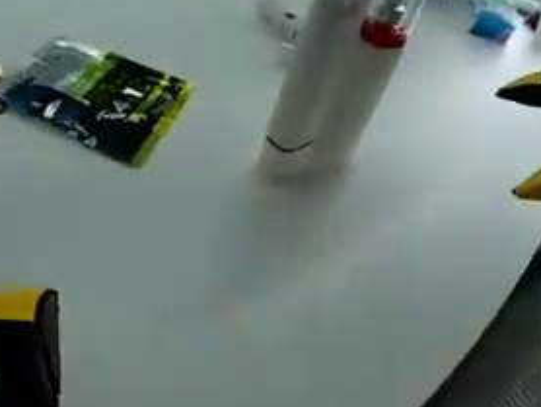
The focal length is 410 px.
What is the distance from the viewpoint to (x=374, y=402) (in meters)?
0.217

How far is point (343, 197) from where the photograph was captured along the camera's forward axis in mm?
328

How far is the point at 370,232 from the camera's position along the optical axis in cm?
30.9

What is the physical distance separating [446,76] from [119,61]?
46.0 cm

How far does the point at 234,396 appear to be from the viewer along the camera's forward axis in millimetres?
204

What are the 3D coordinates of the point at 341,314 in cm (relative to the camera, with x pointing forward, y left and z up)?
(25.4, -4.3, -7.2)

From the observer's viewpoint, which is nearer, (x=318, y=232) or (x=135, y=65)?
(x=318, y=232)

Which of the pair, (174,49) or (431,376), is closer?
(431,376)

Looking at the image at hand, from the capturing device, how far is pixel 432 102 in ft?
1.593

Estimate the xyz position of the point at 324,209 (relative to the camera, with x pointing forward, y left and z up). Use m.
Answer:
(0.313, -0.040, -0.005)

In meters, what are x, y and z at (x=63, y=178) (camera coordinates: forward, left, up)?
(0.263, 0.144, 0.010)

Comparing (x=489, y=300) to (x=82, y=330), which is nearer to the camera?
(x=82, y=330)

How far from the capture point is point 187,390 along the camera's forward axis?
0.655ft

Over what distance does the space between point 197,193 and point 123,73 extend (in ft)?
0.495

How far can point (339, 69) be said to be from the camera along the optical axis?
264 millimetres

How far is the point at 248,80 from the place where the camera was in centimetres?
40.6

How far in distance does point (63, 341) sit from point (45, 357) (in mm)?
134

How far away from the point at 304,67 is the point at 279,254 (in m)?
0.124

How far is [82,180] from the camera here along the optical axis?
267 millimetres

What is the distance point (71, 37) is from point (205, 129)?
18.9 centimetres

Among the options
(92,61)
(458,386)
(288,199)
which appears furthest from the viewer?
(92,61)

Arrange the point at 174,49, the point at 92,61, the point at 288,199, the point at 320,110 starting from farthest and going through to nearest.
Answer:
the point at 174,49 → the point at 92,61 → the point at 288,199 → the point at 320,110

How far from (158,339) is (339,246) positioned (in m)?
0.142
